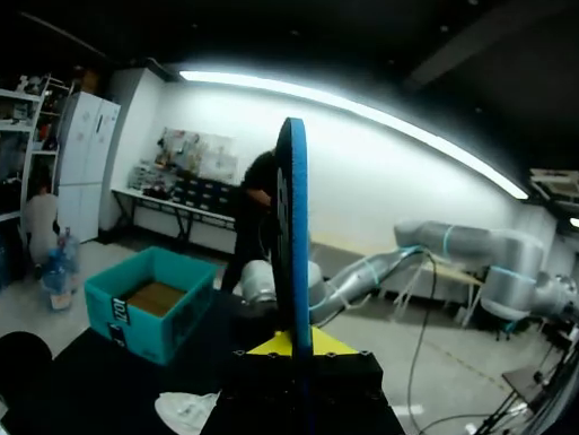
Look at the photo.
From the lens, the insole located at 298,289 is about 9.1 cm away.
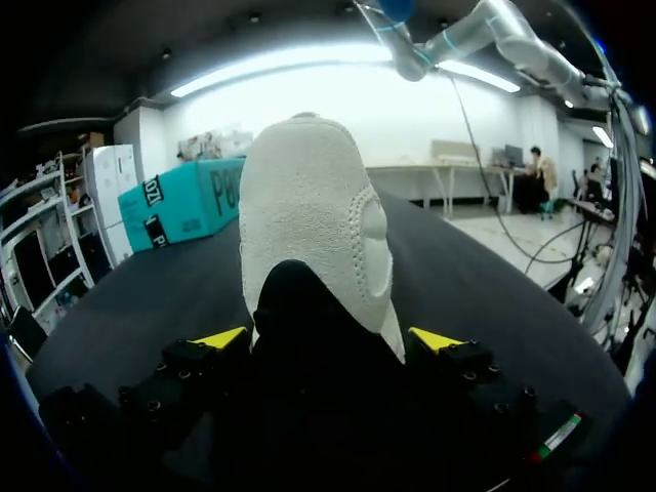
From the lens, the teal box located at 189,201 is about 35.7 cm away.
